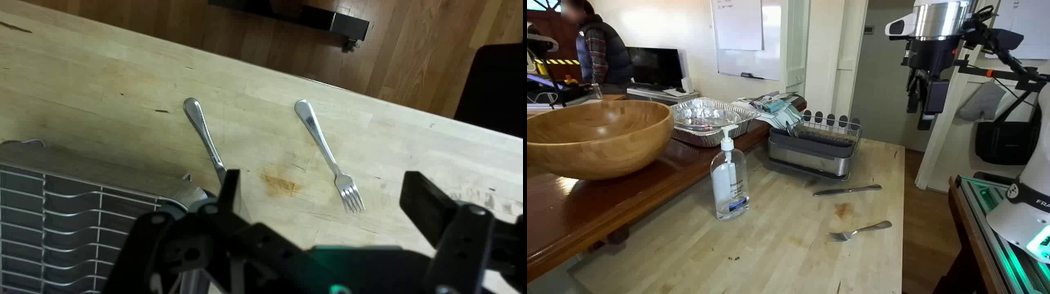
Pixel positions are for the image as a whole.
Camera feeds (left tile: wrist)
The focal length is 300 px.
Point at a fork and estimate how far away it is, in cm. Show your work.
Position in the image: (328, 156)
Edges: (300, 100), (358, 211)
Size in pixels = sqrt((358 - 300)^2 + (211 - 100)^2) = 125 px
True size: about 20.5 cm
Distance = focal length * true size / size in pixels = 300 * 20.5 / 125 = 49.2 cm
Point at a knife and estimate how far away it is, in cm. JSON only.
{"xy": [206, 134], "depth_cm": 47.2}
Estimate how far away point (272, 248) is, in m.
0.09
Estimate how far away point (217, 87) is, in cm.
45.6
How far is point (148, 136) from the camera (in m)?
0.48
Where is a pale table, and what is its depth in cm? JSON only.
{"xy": [135, 126], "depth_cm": 48.2}
